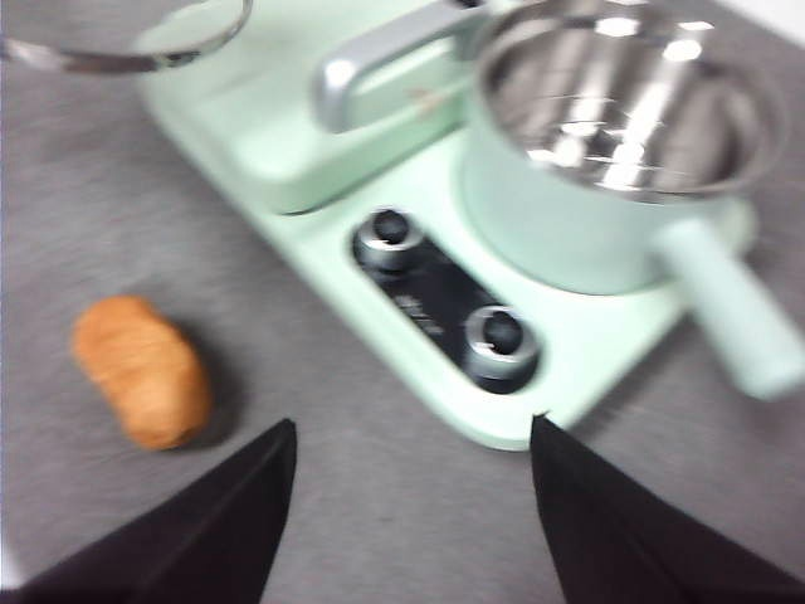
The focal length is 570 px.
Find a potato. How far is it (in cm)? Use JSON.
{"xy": [149, 374], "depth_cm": 29.1}
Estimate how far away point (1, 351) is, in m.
0.339
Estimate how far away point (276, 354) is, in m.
0.353
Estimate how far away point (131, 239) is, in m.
0.390
